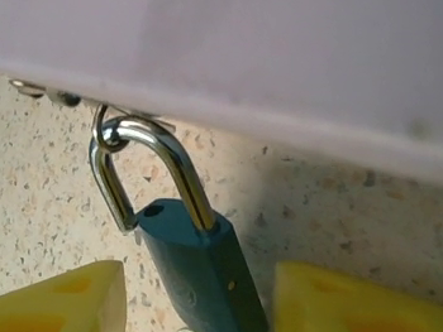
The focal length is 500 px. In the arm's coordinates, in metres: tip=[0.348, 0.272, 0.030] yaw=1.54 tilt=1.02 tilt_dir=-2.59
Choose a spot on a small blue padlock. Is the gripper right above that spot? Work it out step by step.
Small blue padlock: pixel (197, 266)
Spot straight below the gripper: (199, 284)
Gap right in the image ≈ 0.004 m
Gap up in the image ≈ 0.003 m
Image right, in the arm's axes = (cos(yaw), sin(yaw)) = (cos(1.54), sin(1.54)) = (0.031, 1.000)
Image up, in the arm's axes = (-sin(yaw), cos(yaw)) = (-1.000, 0.031)
Move = gap right × image right + gap up × image up = 0.004 × (0.031, 1.000) + 0.003 × (-1.000, 0.031) = (-0.003, 0.004) m
New position = tip + move = (0.348, 0.272) + (-0.003, 0.004) = (0.345, 0.276) m
Length of the move = √((-0.003)² + 0.004²) = 0.005 m
Lined up (within 0.02 m)? 0.005 < 0.02, so yes
